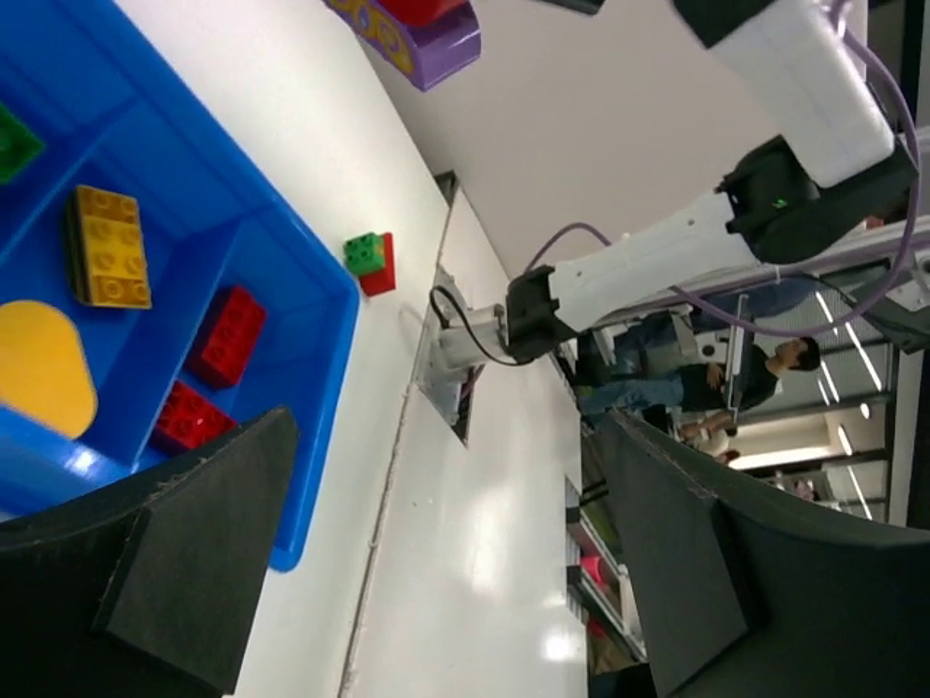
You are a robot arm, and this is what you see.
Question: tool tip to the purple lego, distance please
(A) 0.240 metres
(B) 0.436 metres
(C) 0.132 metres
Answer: (C)

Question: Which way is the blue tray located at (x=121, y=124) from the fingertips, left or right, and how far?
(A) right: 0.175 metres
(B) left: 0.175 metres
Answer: (B)

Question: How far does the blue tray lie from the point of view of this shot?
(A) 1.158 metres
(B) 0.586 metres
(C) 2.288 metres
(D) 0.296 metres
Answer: (D)

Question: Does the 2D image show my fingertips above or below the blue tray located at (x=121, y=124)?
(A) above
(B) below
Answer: (B)

